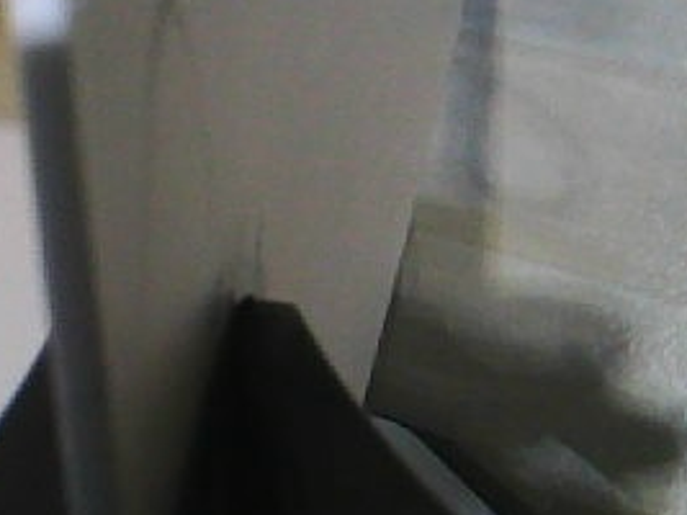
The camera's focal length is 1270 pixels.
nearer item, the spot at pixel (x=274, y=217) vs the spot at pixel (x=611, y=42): The spot at pixel (x=274, y=217)
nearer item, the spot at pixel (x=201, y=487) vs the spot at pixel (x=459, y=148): The spot at pixel (x=201, y=487)
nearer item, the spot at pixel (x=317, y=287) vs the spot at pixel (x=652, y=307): The spot at pixel (x=317, y=287)
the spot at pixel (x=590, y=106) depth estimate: 772 millimetres
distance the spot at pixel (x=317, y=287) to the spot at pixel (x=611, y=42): 610 millimetres
